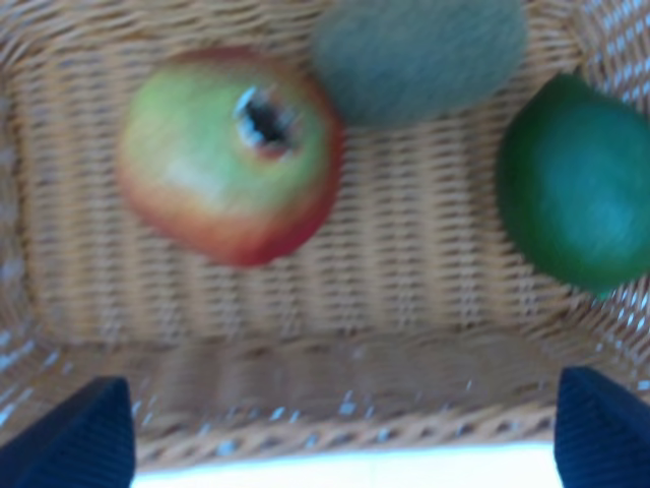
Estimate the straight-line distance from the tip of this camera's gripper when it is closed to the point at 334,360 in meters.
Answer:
0.12

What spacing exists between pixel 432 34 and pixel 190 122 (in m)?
0.09

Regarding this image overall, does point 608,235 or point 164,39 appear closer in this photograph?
point 608,235

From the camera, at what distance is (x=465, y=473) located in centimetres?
27.5

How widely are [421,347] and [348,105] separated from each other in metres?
0.10

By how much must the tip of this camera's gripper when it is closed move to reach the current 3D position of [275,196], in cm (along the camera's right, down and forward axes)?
(-1.9, -4.6, 6.4)

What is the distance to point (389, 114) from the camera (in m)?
0.23

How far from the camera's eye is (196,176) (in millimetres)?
180

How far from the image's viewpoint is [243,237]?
0.619 ft

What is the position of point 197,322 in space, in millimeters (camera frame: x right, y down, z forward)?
(-53, 31, 256)

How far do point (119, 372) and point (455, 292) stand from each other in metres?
0.14

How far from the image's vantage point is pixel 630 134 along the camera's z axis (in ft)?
0.66

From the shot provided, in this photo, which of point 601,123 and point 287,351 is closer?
point 601,123

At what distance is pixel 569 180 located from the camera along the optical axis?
20.8cm

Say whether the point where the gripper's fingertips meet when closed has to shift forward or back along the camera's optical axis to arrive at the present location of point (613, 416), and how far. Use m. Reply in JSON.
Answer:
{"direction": "back", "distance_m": 0.024}

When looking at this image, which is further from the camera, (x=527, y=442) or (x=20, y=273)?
(x=20, y=273)

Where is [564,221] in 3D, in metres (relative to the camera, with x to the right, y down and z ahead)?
(0.082, -0.009, 0.211)

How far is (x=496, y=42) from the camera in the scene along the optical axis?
21.7cm

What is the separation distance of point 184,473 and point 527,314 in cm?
15.2

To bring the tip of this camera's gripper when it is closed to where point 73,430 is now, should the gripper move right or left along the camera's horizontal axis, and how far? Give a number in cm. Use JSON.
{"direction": "left", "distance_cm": 4.3}

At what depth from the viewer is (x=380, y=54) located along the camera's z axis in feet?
0.71

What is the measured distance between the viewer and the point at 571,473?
4.25 inches

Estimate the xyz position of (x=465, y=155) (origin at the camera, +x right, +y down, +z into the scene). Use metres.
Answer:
(0.060, -0.039, 0.259)

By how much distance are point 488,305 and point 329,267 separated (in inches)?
2.72

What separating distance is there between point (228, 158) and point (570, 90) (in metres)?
0.13
